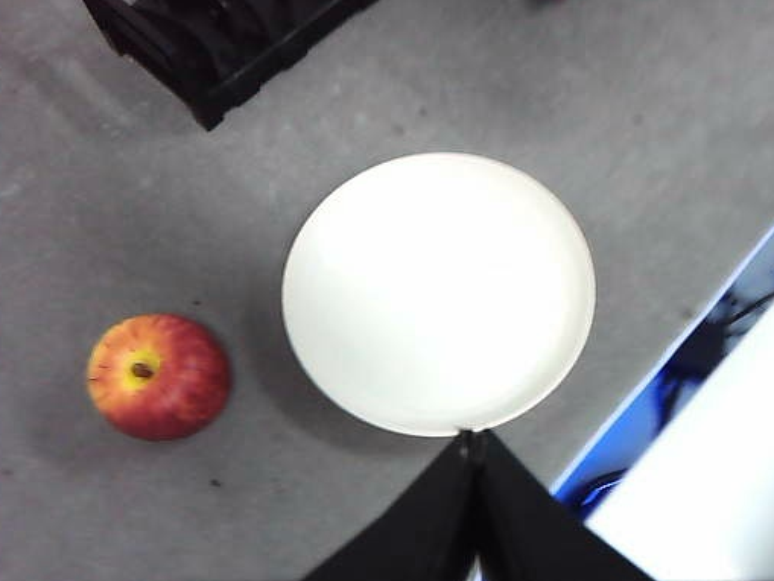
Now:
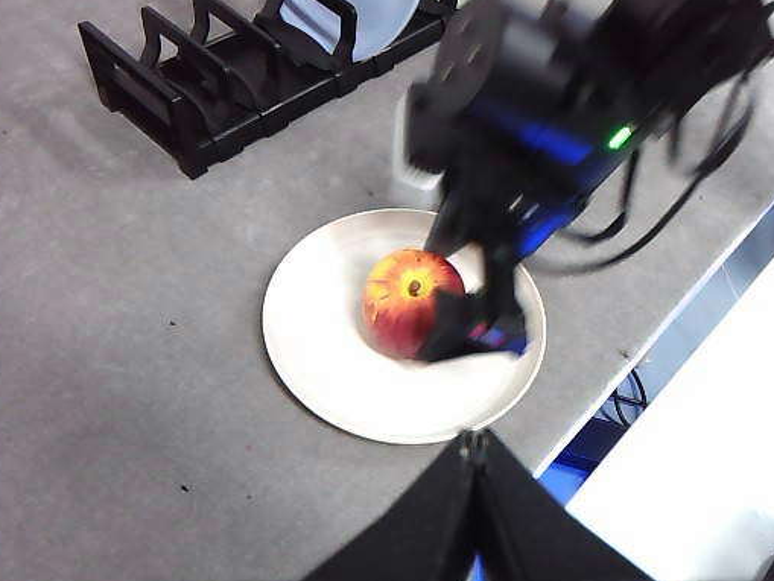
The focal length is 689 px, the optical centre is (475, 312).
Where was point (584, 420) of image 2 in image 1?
[634, 395]
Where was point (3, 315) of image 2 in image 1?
[30, 302]
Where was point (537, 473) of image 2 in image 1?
[582, 459]
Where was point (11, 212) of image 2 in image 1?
[28, 185]
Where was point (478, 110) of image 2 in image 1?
moved
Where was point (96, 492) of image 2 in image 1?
[131, 488]
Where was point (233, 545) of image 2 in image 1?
[265, 542]
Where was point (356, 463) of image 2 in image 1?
[387, 452]
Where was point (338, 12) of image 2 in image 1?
out of view
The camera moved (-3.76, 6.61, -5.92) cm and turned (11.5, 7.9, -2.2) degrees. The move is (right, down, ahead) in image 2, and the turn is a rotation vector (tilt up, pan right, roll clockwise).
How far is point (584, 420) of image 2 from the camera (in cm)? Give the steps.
Same point in image 1: (634, 395)
Lens distortion: small
Corrected for the turn = (634, 395) rotated by (-11.5, -7.9, 2.2) degrees = (535, 542)
Shift in y = 542 - 420 = 122 px
Pixels from centre = 542 - 312 = 230 px
Depth = (focal length × move down - pixels from centre × move ahead) / shift = (689 × 6.61 - 230 × (-5.92)) / 122 = (4554.29 - (-1361.6)) / 122 = 5915.89 / 122 = 48.5 cm
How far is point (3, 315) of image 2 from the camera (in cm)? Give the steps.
Same point in image 1: (30, 302)
Lens distortion: small
Corrected for the turn = (30, 302) rotated by (-11.5, -7.9, 2.2) degrees = (-130, 427)
Shift in x = -130 - 3 = -133 px
Pixels from centre = -130 - 475 = -605 px
Depth = (focal length × move right - pixels from centre × move ahead) / shift = (689 × (-3.76) - (-605) × (-5.92)) / (-133) = (-2590.64 - 3581.6) / (-133) = -6172.24 / (-133) = 46.4 cm
